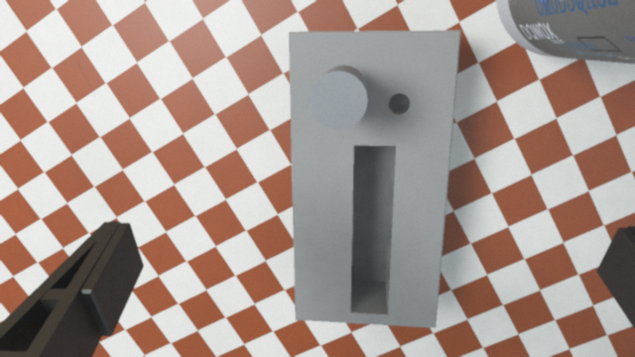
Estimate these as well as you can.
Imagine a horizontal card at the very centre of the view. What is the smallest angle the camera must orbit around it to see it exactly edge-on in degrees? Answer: 72
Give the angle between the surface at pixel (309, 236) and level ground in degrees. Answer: 0
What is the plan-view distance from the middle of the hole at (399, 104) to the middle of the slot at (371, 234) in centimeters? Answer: 5
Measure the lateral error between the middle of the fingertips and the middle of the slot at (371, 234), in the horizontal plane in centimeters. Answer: 3
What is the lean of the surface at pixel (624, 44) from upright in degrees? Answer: 0
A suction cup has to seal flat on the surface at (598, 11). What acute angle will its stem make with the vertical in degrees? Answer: 90
